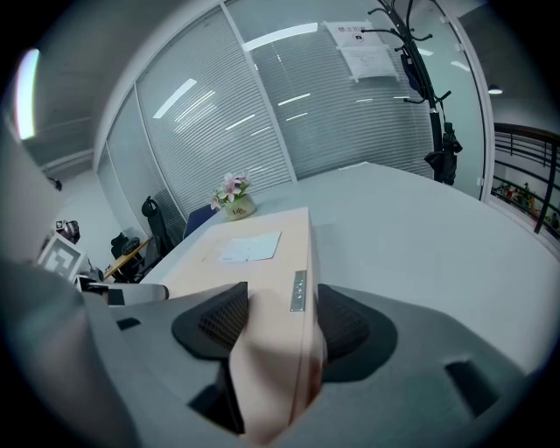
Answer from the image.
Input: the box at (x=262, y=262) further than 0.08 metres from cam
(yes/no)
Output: yes
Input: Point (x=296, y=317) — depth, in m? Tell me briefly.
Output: From the lens, point (x=296, y=317) is about 0.083 metres away.
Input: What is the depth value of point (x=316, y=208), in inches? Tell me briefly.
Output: Looking through the camera, point (x=316, y=208) is about 13.9 inches away.
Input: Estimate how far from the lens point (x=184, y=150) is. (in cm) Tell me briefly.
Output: From the viewpoint of this photo, point (x=184, y=150) is 78.2 centimetres away.
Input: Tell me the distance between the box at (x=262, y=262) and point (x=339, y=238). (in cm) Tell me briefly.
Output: The distance from the box at (x=262, y=262) to point (x=339, y=238) is 15.3 centimetres.
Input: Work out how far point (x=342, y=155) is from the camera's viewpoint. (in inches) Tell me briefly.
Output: Point (x=342, y=155) appears at a camera distance of 26.8 inches.
